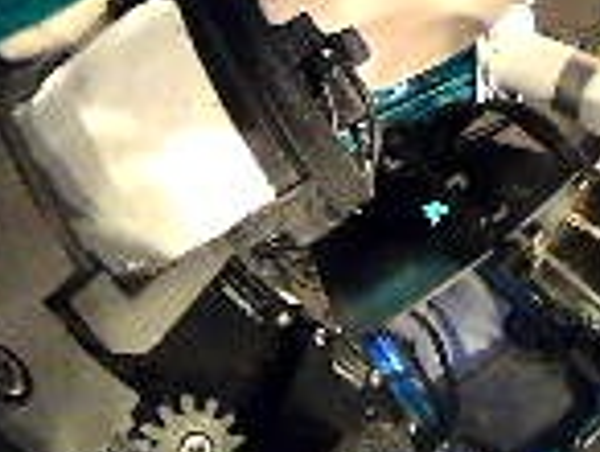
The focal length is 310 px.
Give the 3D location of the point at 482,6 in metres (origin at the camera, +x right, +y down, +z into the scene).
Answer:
(0.193, -0.212, 0.229)

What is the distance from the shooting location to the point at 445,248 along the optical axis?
357mm

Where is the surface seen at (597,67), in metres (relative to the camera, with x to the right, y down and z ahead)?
(0.350, -0.140, 0.230)

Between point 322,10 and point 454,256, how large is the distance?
29.4 cm

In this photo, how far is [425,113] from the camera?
403 millimetres

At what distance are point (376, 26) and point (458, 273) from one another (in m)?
0.27

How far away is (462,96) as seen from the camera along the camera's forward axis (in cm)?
40.4

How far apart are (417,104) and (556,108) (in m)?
0.19

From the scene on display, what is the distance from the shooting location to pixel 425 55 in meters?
0.26

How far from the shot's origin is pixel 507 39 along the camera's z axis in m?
0.31

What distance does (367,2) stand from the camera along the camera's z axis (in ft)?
0.66

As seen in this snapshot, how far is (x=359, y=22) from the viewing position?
0.21 meters

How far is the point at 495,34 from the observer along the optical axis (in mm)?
319

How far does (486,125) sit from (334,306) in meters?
0.37

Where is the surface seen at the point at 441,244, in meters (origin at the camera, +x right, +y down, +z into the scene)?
(0.162, 0.032, 0.366)

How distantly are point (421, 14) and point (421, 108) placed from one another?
0.610 feet

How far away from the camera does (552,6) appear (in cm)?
106.1
